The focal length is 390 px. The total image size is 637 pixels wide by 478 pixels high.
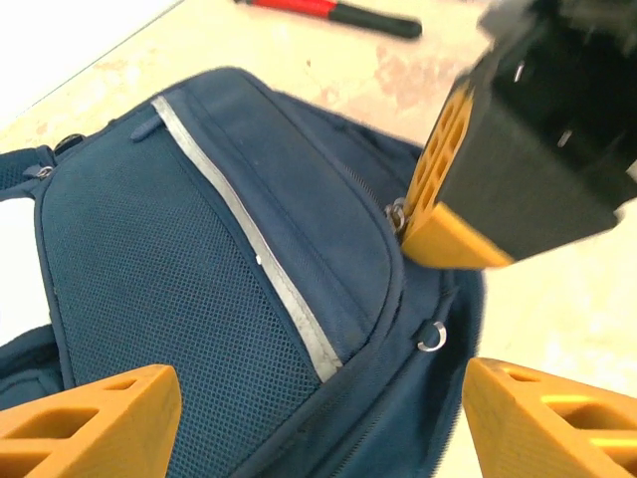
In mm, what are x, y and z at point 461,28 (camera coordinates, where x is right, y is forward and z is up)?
(183, 478, 258)

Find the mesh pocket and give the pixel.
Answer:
[149, 279]

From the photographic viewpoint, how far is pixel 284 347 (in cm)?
15.3

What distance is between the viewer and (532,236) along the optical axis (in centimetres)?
12.6

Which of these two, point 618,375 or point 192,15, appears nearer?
point 618,375

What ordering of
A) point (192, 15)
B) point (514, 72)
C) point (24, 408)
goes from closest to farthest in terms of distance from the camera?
point (24, 408)
point (514, 72)
point (192, 15)

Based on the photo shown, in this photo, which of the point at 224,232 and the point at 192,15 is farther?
the point at 192,15

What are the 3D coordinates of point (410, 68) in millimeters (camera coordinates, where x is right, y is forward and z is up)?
(110, 442, 192)

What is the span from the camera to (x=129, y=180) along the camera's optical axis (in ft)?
0.747

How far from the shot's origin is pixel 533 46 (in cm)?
10.5

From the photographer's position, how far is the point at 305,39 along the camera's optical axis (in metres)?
0.490

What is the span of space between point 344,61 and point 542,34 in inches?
15.22

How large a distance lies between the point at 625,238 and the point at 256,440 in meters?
0.323

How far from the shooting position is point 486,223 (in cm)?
12.6

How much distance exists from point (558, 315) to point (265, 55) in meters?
0.418

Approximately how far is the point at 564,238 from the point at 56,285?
23.0cm

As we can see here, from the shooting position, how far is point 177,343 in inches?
6.67

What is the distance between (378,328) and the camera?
0.146 meters
